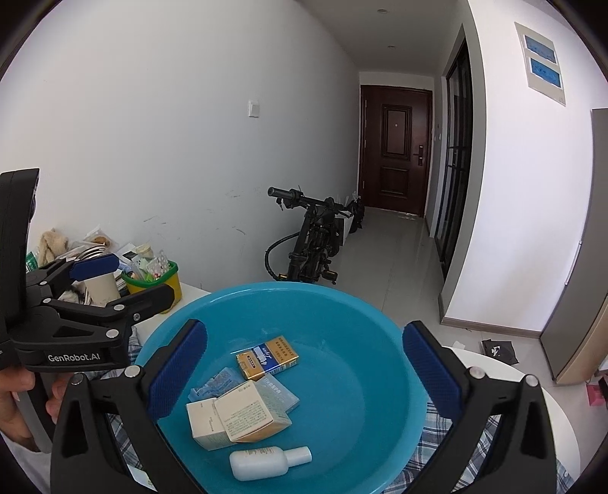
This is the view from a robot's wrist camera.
> The point at (416,206) and the grey-blue flat box at pixel (281,393): which one is nearer to the camera?
The closer one is the grey-blue flat box at pixel (281,393).
> How far off is the round blue plastic basin at pixel (342,304) from whoever took this picture? Give it in cm.
Around 33.8 cm.
> Please determine whether the orange-and-blue carton at pixel (268,355) is closer to the camera than the pale blue sachet at pixel (217,384). Write 1 for yes and 0 for no.
0
> How far into the scene is the point at (293,120), counting from the camera? Give it in cm.
Depth: 151.1 cm.
> distance camera the point at (392,167)
Give it in cm.
Roughly 349.6 cm.
